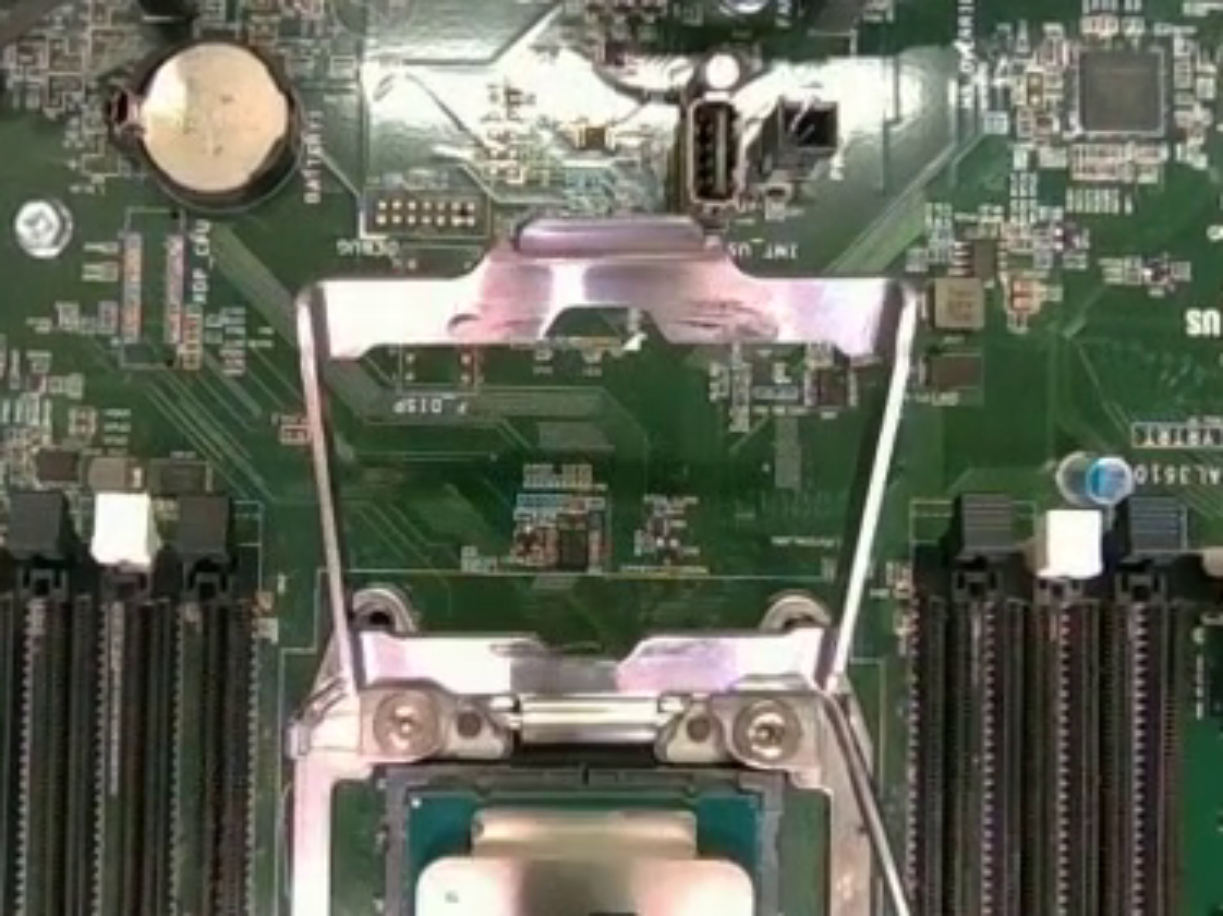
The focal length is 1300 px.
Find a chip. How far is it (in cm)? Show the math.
Position in the image: (1116, 80)
Edge pixels: (1077, 93), (1162, 93)
Size in pixels = 1162 - 1077 = 85 px
True size ≈ 1.2 cm
Depth = focal length * true size / size in pixels = 1300 * 1.2 / 85 = 18.4 cm
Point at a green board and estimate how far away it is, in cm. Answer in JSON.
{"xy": [1057, 161], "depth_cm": 17.6}
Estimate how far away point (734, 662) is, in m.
0.167
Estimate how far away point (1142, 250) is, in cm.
17.5
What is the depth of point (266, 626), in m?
0.172
